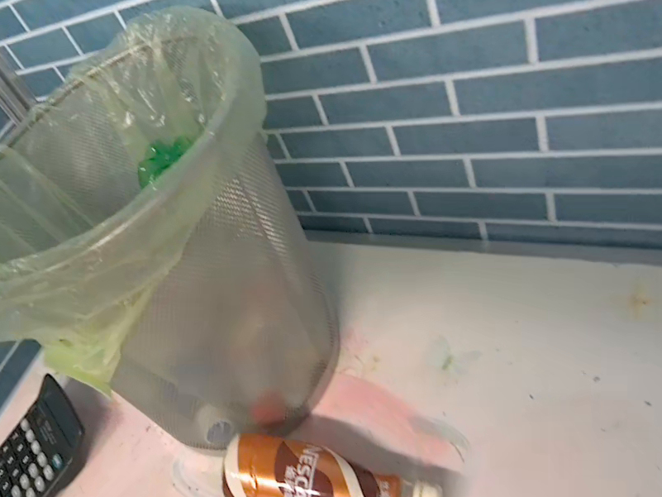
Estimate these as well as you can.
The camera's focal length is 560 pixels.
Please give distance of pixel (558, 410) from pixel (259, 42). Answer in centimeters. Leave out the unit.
38.2
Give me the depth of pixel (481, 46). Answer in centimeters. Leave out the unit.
45.8
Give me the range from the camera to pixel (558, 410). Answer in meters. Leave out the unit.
0.470
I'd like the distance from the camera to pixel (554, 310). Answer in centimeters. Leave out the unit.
52.4
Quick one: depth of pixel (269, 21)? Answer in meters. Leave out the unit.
0.501
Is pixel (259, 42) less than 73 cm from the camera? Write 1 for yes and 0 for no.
1
